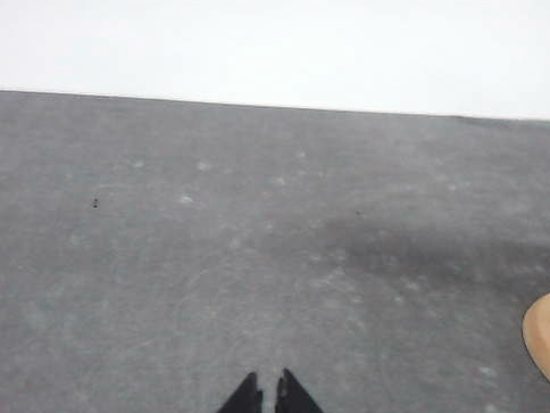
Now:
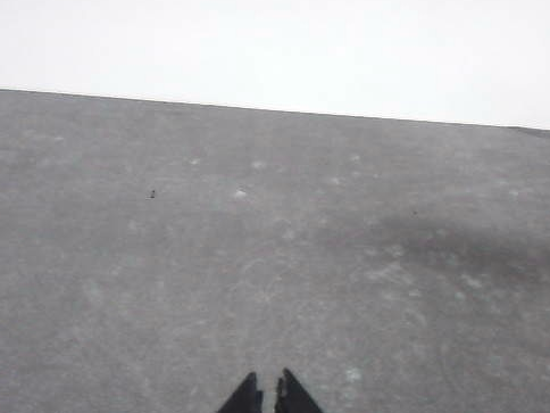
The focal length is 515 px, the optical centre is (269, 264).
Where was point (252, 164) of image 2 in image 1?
[198, 165]
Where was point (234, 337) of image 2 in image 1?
[181, 357]
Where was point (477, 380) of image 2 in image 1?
[413, 387]
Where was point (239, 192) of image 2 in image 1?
[184, 198]
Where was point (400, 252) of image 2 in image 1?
[343, 256]
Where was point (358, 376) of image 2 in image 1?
hidden
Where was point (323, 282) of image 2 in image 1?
[268, 293]
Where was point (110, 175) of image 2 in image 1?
[50, 183]
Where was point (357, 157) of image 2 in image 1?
[303, 154]
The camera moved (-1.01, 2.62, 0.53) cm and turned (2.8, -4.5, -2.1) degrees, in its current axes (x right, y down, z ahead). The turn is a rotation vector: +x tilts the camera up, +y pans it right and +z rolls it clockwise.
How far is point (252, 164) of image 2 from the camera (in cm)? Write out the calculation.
In image 1: (198, 165)
Lens distortion: small
With the camera's turn undone = (198, 165) rotated by (-2.8, 4.5, 2.1) degrees = (242, 190)
Parallax in y = 190 - 164 = 26 px
Pixels from centre = 190 - 264 = -74 px
Depth = (focal length * move down - pixels from centre * move ahead) / parallax = (515 * 2.62 - (-74) * 0.53) / 26 = (1349.3 - (-39.22)) / 26 = 1388.52 / 26 = 53.4 cm
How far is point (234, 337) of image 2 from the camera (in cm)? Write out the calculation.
In image 1: (181, 357)
Lens distortion: small
With the camera's turn undone = (181, 357) rotated by (-2.8, 4.5, 2.1) degrees = (218, 380)
Parallax in y = 380 - 337 = 43 px
Pixels from centre = 380 - 264 = 116 px
Depth = (focal length * move down - pixels from centre * move ahead) / parallax = (515 * 2.62 - 116 * 0.53) / 43 = (1349.3 - 61.48) / 43 = 1287.82 / 43 = 29.9 cm
